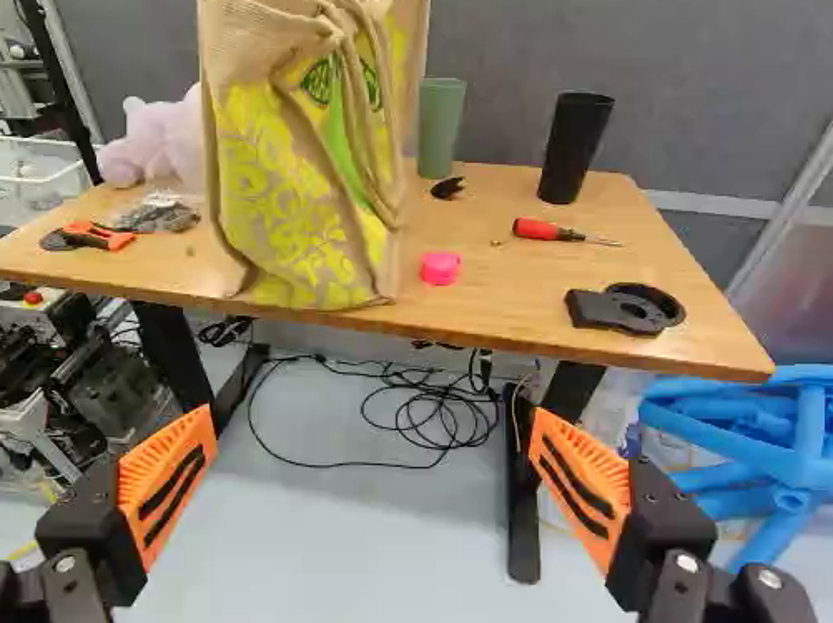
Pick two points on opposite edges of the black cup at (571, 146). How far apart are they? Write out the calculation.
True span ~ 7.4 cm
Edge pixels: (549, 139), (592, 153)
Apparent span = sqrt((592 - 549)**2 + (153 - 139)**2) = 45 px
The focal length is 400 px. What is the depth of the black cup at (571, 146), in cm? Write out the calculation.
Depth = focal length * true span / apparent span = 400 * 7.4 / 45 = 65.8 cm
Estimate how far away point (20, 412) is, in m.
0.754
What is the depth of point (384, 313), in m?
0.498
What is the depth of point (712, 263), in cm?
95.9
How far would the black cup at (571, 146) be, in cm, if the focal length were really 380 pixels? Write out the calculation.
Depth = focal length * true span / apparent span = 380 * 7.4 / 45 = 62.5 cm
